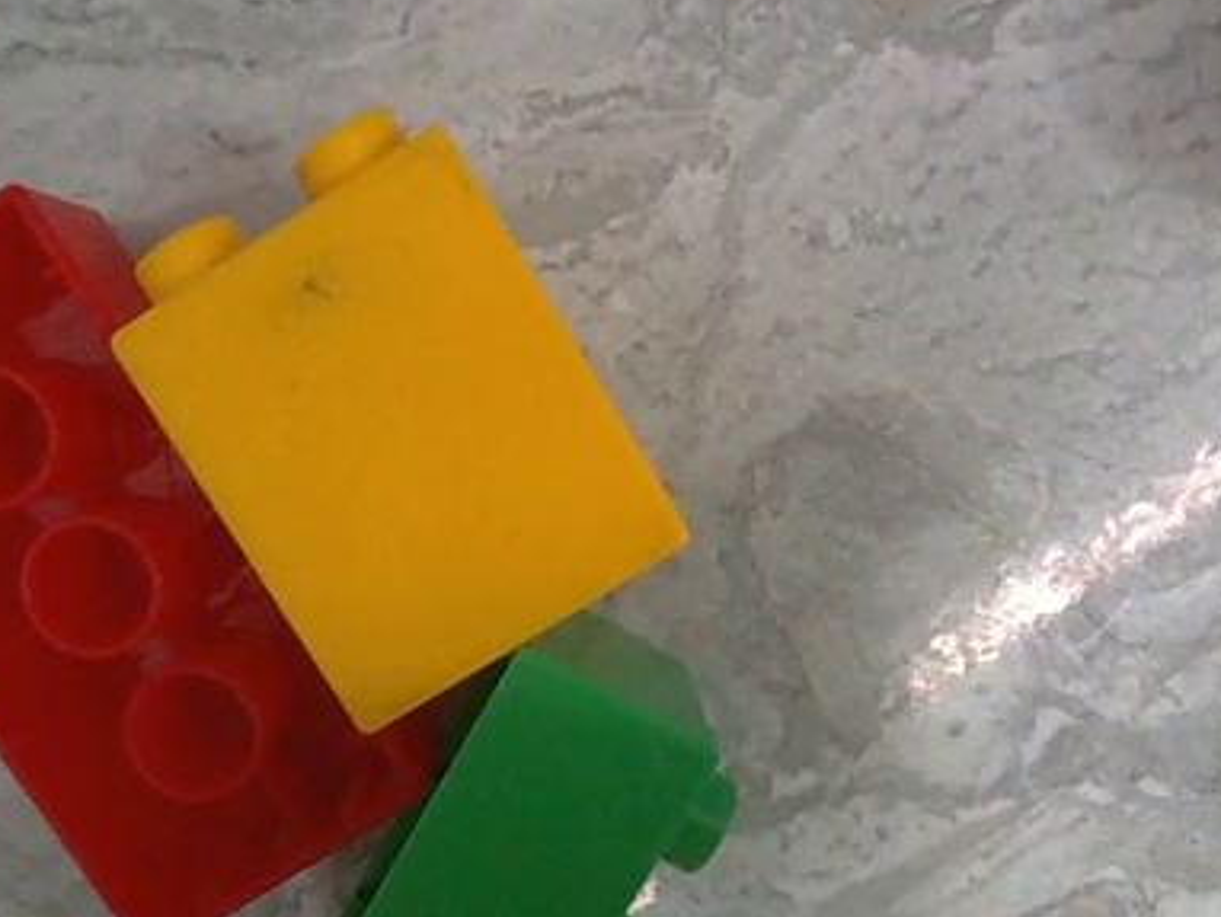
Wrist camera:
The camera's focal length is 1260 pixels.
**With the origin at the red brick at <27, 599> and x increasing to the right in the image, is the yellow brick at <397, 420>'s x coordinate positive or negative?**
Positive.

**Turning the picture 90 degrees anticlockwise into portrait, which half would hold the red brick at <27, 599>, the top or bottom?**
Bottom.

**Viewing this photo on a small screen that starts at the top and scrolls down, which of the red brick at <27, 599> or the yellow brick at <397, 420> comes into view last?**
The red brick.

